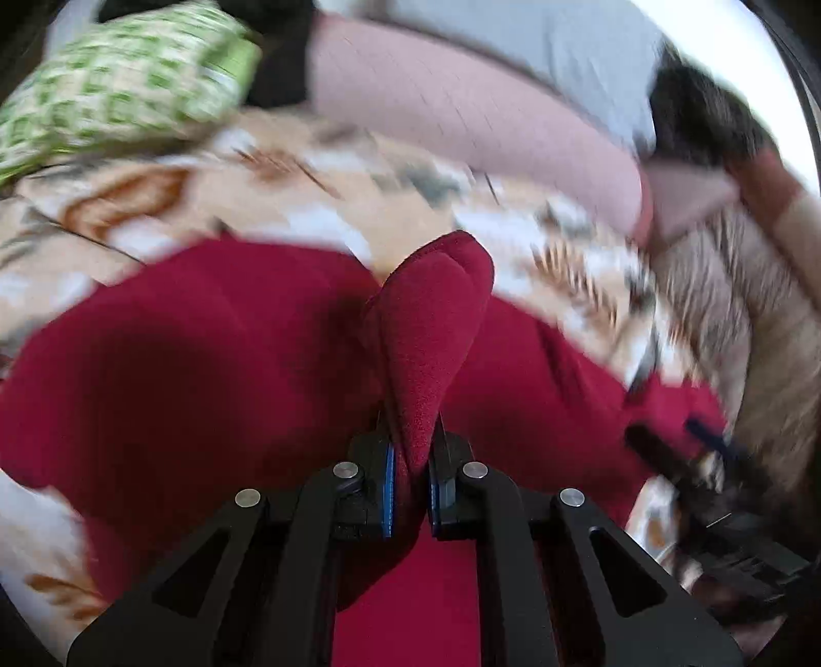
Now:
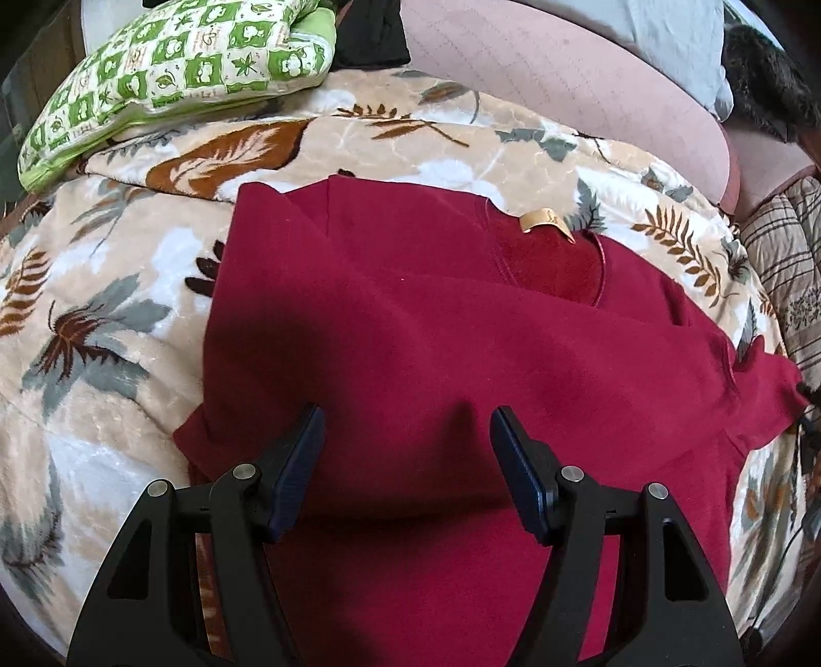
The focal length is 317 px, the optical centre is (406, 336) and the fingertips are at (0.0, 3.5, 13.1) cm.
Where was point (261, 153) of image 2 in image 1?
[153, 200]
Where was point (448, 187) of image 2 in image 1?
[313, 235]
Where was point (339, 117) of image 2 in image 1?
[229, 161]
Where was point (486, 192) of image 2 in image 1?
[351, 239]
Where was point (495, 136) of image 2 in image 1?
[370, 180]
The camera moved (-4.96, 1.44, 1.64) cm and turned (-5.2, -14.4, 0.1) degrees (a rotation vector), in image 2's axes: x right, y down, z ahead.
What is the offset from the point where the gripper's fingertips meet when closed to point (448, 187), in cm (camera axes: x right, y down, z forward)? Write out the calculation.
Same point in image 1: (313, 235)
Lens distortion: too large to triangulate
Depth by eye ~ 23.8 cm
Right of the camera ~ 3.4 cm
Down from the camera ~ -12.2 cm
Offset = (right, down, depth) - fingertips = (3.4, -12.2, 23.8) - (0.0, 3.5, 13.1) = (3.4, -15.7, 10.7) cm
Between the fingers? no
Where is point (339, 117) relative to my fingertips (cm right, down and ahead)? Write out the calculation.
Same point in image 1: (229, 161)
Lens distortion: too large to triangulate
Depth by eye ~ 23.7 cm
Right of the camera ~ -6.2 cm
Down from the camera ~ -20.2 cm
Offset = (right, down, depth) - fingertips = (-6.2, -20.2, 23.7) - (0.0, 3.5, 13.1) = (-6.2, -23.7, 10.6) cm
Between the fingers? no
